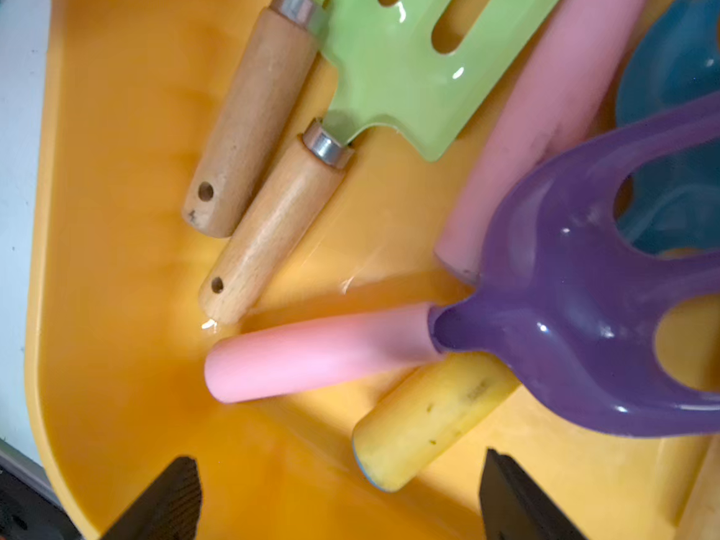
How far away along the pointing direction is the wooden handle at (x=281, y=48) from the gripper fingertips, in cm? 9
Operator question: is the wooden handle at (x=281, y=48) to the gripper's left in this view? Yes
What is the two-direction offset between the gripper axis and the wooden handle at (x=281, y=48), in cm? left: 2, then up: 8
